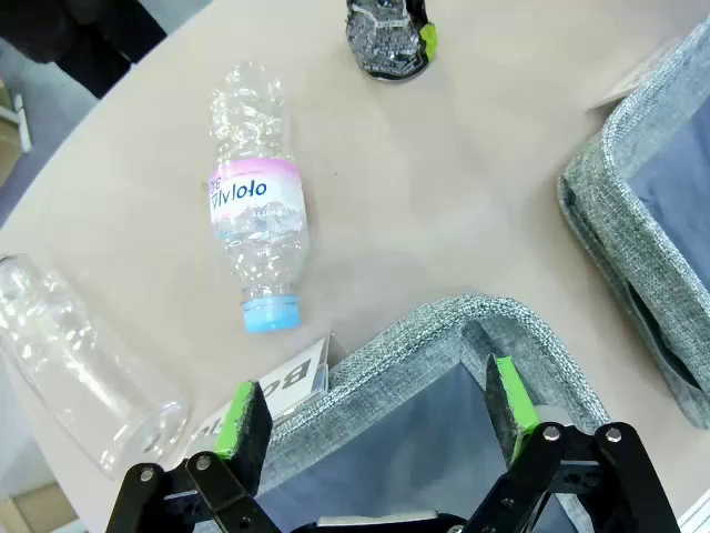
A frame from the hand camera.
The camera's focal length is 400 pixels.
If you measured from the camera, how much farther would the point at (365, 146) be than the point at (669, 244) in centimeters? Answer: 12.1
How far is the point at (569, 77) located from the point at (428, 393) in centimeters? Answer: 24.6
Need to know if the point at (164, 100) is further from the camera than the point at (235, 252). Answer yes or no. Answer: Yes.
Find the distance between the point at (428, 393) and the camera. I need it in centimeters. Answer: 23.7
